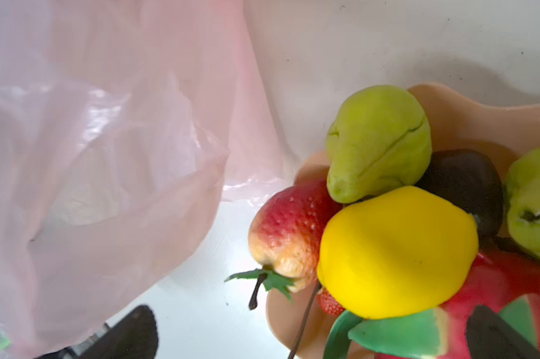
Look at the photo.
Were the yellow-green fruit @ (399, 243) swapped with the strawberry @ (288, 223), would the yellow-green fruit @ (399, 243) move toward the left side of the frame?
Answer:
Yes.
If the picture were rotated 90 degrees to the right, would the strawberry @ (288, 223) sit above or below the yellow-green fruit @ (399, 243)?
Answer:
Above.
